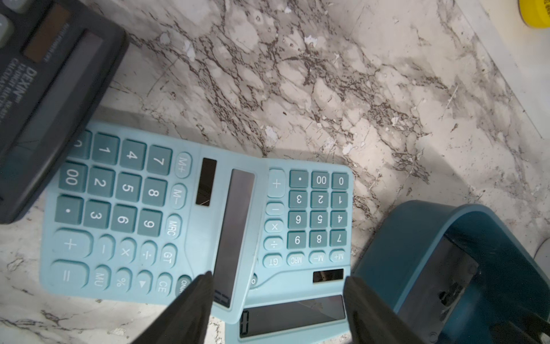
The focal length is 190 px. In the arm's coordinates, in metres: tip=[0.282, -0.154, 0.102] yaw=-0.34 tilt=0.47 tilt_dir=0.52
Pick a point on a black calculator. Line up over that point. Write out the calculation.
Black calculator: pixel (64, 47)
Spot straight below the gripper: (256, 240)
Gap right in the image ≈ -0.104 m
Gap up in the image ≈ 0.117 m
Image right, in the arm's axes = (cos(yaw), sin(yaw)) = (cos(-0.34), sin(-0.34)) = (0.943, -0.333)
Image up, in the arm's axes = (-sin(yaw), cos(yaw)) = (0.333, 0.943)
Move = gap right · image right + gap up · image up = -0.104 · (0.943, -0.333) + 0.117 · (0.333, 0.943) = (-0.059, 0.145) m
Goal = tip + move = (0.282, -0.154) + (-0.059, 0.145) = (0.223, -0.009) m
Distance to move = √((-0.059)² + 0.145²) = 0.157 m
Lined up before the move (within 0.02 m)? 0.157 ≥ 0.02, so no
